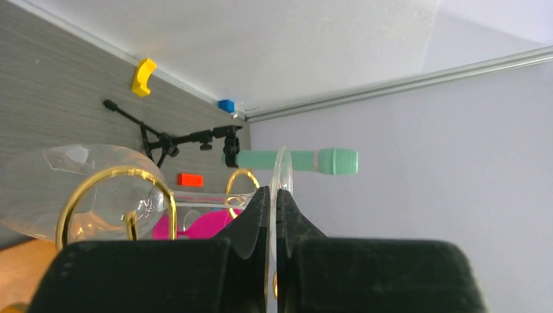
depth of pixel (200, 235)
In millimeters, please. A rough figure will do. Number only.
509
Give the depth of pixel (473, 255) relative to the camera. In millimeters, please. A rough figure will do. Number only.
767
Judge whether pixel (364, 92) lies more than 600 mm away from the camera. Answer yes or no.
Yes
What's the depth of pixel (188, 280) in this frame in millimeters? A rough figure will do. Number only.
31
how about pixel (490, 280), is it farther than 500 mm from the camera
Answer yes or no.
Yes
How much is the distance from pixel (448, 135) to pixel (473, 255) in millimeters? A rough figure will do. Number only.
342
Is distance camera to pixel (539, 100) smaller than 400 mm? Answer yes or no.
No
